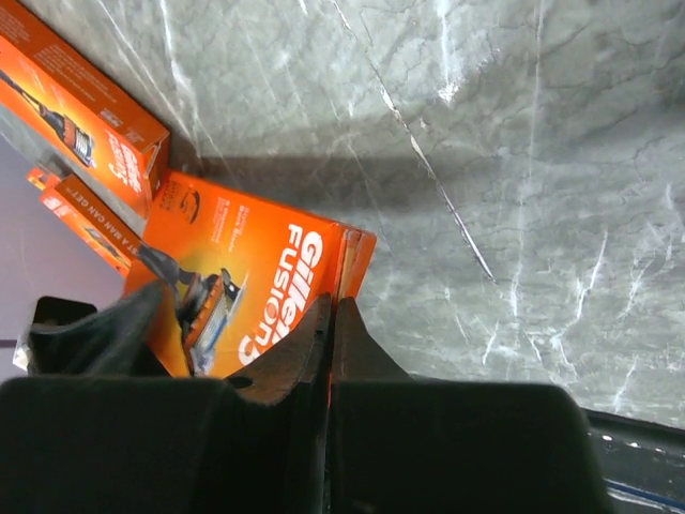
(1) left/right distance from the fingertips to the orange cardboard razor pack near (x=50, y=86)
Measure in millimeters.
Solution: Left 176 millimeters.
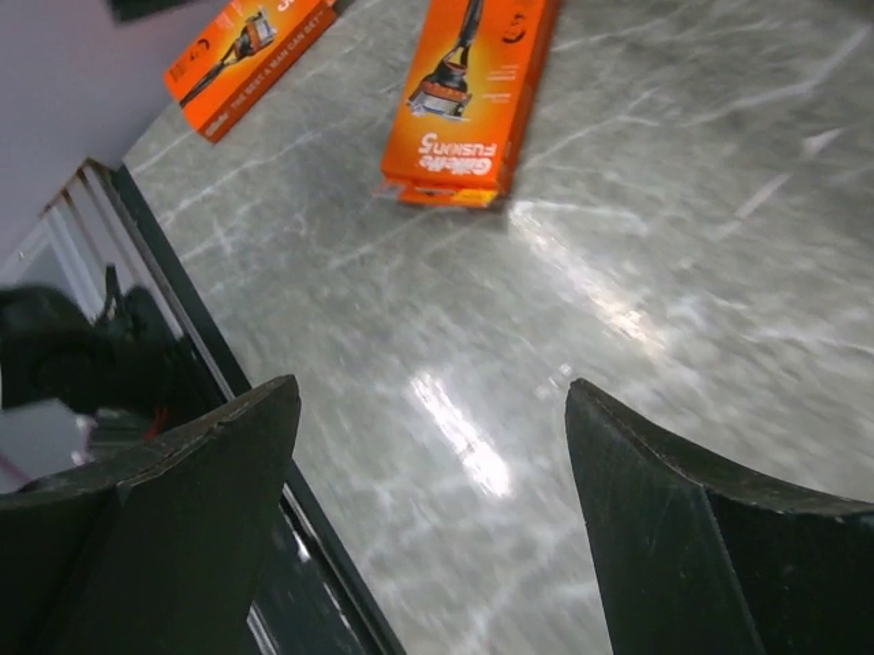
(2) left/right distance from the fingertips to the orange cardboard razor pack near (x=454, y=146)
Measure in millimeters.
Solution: Right 8 millimeters.
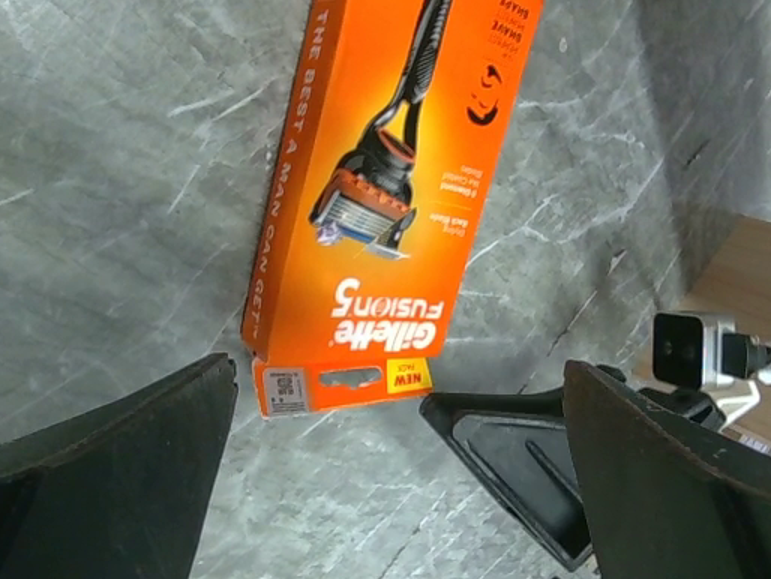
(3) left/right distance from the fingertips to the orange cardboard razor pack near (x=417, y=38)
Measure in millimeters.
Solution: Right 3 millimeters.
